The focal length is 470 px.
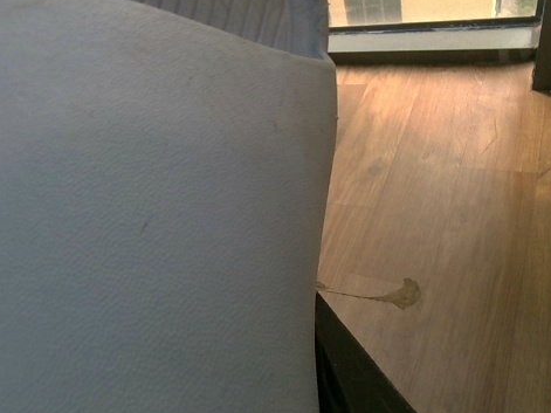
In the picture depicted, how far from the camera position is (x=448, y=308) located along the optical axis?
602 millimetres

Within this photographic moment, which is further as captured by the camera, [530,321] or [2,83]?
[530,321]

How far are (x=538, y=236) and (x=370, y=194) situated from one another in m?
0.242

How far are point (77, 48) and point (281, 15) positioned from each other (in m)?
0.039

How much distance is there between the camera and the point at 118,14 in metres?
0.065

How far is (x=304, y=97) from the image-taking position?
7.7 centimetres

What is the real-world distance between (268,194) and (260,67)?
0.066 ft

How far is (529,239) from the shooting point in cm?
65.2

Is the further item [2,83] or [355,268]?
[355,268]

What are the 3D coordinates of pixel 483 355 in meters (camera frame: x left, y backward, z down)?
(-0.240, -0.554, 0.172)

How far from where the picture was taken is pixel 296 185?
7.3 cm

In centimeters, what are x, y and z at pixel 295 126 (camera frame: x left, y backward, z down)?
(-0.3, -7.4, -1.3)

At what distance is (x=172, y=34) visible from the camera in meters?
0.067

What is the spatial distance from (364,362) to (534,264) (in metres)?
0.637

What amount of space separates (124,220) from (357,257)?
0.644 m

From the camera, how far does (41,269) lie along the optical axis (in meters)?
0.057

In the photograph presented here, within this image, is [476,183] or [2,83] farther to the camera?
[476,183]

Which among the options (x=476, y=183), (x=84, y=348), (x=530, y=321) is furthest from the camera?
(x=476, y=183)

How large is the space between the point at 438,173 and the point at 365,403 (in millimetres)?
754

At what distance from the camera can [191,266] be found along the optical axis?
61 mm

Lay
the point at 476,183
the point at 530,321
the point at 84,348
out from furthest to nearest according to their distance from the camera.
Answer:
the point at 476,183 → the point at 530,321 → the point at 84,348

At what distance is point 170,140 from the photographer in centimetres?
6.2

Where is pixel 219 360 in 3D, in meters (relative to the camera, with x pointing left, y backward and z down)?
(0.007, -0.060, 0.020)
